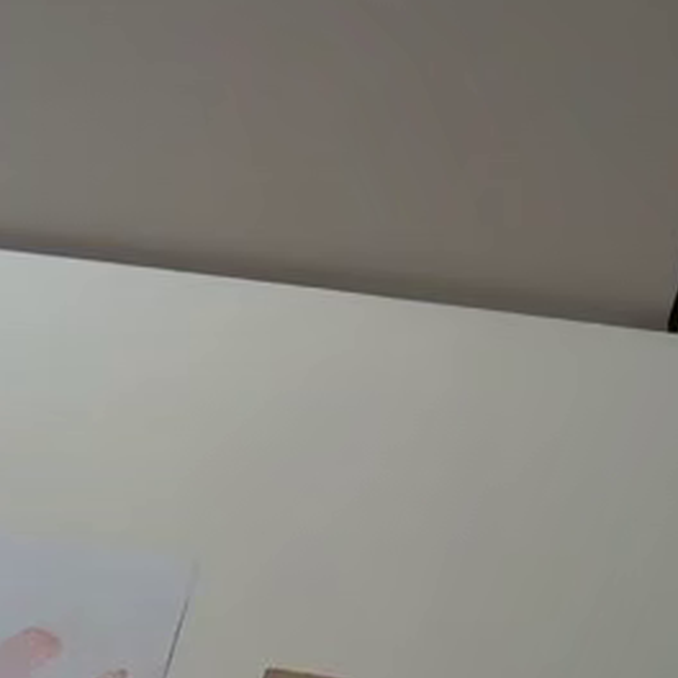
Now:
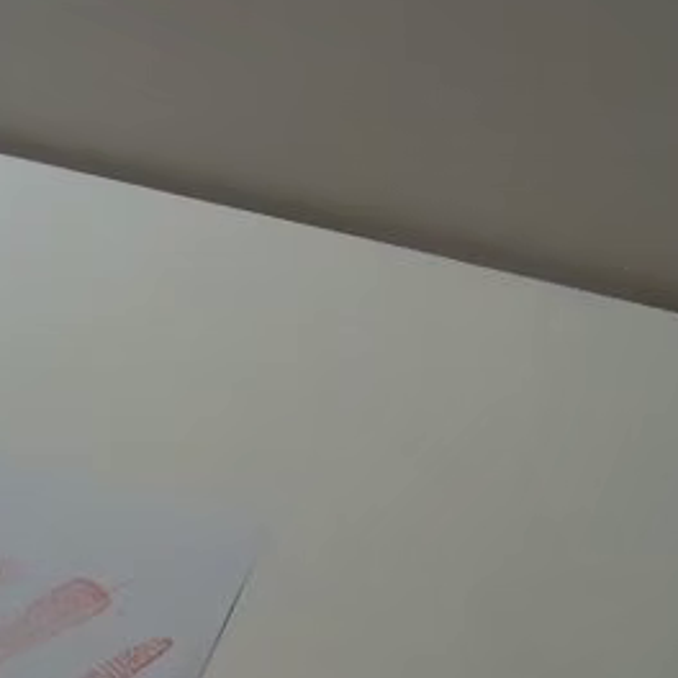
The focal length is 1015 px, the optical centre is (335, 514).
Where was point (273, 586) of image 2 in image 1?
[213, 607]
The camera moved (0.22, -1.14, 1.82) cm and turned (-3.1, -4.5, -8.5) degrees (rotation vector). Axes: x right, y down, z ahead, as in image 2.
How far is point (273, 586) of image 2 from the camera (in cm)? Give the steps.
In image 1: (213, 607)
Lens distortion: small
Without the rotation = (213, 607) rotated by (3.1, 4.5, 8.5) degrees = (285, 539)
Disparity in y = 539 − 586 = -47 px
Pixels from centre = 539 − 514 = 25 px
Depth = (focal length × move down − pixels from centre × move ahead) / disparity = (1015 × (-1.14) − 25 × 1.82) / (-47) = (-1157.1 − 45.5) / (-47) = -1202.6 / (-47) = 25.6 cm
